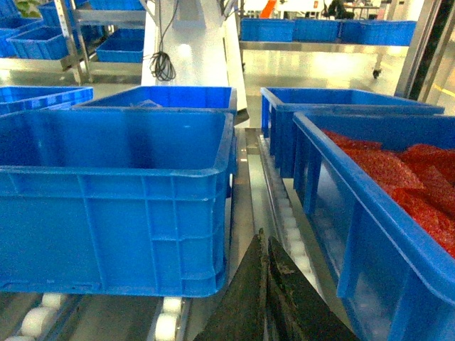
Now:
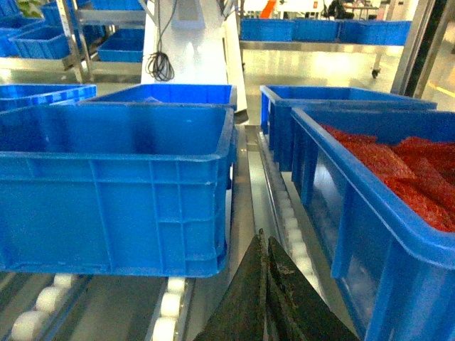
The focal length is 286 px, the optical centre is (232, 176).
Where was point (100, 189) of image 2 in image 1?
[90, 205]
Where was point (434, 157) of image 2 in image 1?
[444, 165]
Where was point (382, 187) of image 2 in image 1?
[395, 208]
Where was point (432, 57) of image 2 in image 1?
[438, 58]
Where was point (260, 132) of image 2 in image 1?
[261, 135]
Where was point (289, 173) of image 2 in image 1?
[291, 180]
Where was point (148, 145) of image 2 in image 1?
[145, 151]
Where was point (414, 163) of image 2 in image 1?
[423, 171]
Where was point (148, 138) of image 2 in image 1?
[145, 144]
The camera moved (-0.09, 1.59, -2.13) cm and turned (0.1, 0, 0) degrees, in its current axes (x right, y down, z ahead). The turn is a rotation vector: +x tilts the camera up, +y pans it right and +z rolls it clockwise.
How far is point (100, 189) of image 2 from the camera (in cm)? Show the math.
In image 1: (90, 205)
Lens distortion: small
Without the rotation = (90, 205) rotated by (-0.1, 0, 0) degrees = (90, 206)
Disparity in y = 206 − 189 = 17 px
Pixels from centre = 206 − 176 = 30 px
Depth = (focal length × move down − pixels from centre × move ahead) ÷ disparity = (286 × 1.59 − 30 × (-2.13)) ÷ 17 = (454.74 − (-63.9)) ÷ 17 = 518.64 ÷ 17 = 30.5 cm
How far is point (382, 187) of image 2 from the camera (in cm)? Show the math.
In image 1: (395, 208)
Lens distortion: small
Without the rotation = (395, 208) rotated by (-0.1, 0, 0) degrees = (395, 209)
Disparity in y = 209 − 187 = 22 px
Pixels from centre = 209 − 176 = 33 px
Depth = (focal length × move down − pixels from centre × move ahead) ÷ disparity = (286 × 1.59 − 33 × (-2.13)) ÷ 22 = (454.74 − (-70.29)) ÷ 22 = 525.03 ÷ 22 = 23.9 cm
